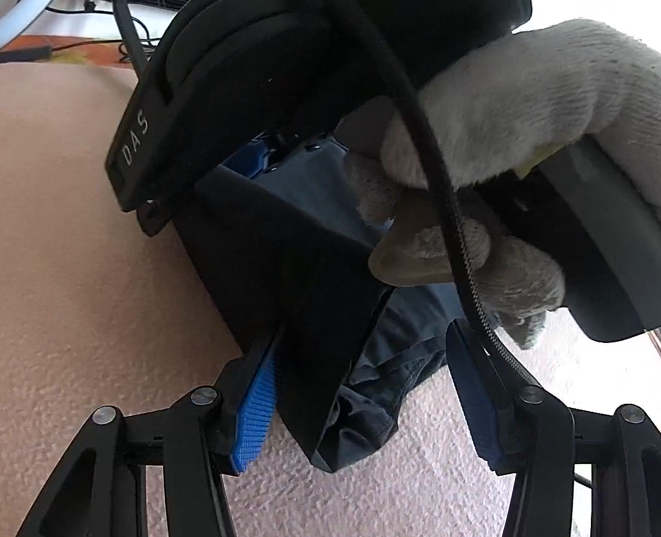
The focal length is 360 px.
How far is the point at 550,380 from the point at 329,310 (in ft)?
0.727

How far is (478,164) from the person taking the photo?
0.061 metres

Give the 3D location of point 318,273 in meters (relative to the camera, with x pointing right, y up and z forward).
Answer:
(-0.004, -0.002, 0.126)

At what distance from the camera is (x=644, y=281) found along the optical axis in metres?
0.061

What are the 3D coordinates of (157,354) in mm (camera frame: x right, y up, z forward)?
(-73, -37, 133)

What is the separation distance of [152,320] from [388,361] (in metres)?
0.109

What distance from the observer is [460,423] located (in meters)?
0.177

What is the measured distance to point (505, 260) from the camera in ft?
0.267

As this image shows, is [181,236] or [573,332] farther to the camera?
[573,332]

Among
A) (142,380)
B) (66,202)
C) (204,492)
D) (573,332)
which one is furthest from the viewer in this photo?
(573,332)

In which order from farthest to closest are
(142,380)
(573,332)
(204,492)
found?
(573,332) > (142,380) > (204,492)

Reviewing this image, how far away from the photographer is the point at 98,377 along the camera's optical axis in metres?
0.115

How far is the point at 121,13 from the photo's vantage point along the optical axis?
22.3 centimetres

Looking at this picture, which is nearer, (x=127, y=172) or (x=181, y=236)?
(x=127, y=172)

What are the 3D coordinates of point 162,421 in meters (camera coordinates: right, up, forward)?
(-0.041, -0.038, 0.074)

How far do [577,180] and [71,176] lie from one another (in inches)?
9.19

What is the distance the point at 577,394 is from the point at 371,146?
0.290 m

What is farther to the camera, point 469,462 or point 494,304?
point 469,462

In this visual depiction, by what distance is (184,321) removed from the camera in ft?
0.488

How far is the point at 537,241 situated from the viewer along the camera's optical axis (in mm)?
78

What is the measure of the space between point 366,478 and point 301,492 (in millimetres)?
31

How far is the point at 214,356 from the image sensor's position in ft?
0.478

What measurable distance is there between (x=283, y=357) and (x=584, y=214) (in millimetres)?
101
